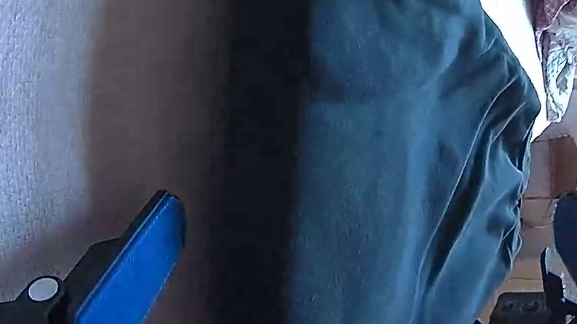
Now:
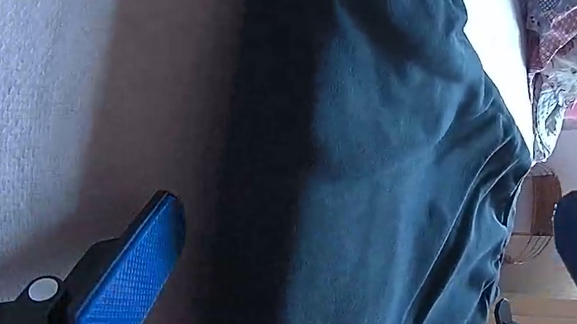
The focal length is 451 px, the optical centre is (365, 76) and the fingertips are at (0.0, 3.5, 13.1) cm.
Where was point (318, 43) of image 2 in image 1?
out of view
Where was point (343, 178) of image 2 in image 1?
[346, 100]
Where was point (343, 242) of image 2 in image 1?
[352, 170]
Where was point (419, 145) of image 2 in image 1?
[421, 74]
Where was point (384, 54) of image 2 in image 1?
out of view
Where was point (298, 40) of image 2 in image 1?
out of view
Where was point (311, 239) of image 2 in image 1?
[314, 161]
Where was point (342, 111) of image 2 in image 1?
[340, 32]
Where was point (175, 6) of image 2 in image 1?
out of view
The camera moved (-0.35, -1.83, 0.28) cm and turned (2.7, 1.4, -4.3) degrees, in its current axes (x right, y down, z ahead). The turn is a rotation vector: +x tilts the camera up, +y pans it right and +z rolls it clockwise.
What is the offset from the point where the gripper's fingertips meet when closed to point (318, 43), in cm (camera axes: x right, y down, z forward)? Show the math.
Match in image 1: out of view, so can't triangulate
Depth by eye: about 13.5 cm
Right of the camera = (x - centre x) * depth / focal length = (318 - 365) * 13.5 / 451 = -1.4 cm
Down from the camera = (y - centre y) * depth / focal length = (43 - 76) * 13.5 / 451 = -1.0 cm
From the fingertips = (right, down, depth) - fingertips = (-1.4, -1.0, 13.5) - (0.0, 3.5, 13.1) = (-1.4, -4.5, 0.4) cm
Would the fingertips close on that exact spot? no
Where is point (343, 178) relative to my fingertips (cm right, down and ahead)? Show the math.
Match in image 1: (346, 100)
Lens distortion: small
Without the rotation = (346, 100) rotated by (-2.7, -1.4, 4.3) degrees = (332, 119)
Shift in y = 119 - 178 = -59 px
Pixels from centre = 119 - 76 = 43 px
Depth = (focal length * move down - pixels from centre * move ahead) / shift = (451 * (-1.83) - 43 * 0.28) / (-59) = (-825.33 - 12.04) / (-59) = -837.37 / (-59) = 14.2 cm
Right of the camera = (x - centre x) * depth / focal length = (343 - 365) * 14.2 / 451 = -0.7 cm
Down from the camera = (y - centre y) * depth / focal length = (178 - 76) * 14.2 / 451 = 3.2 cm
From the fingertips = (right, down, depth) - fingertips = (-0.7, 3.2, 14.2) - (0.0, 3.5, 13.1) = (-0.7, -0.3, 1.1) cm
Would the fingertips close on that exact spot? maybe
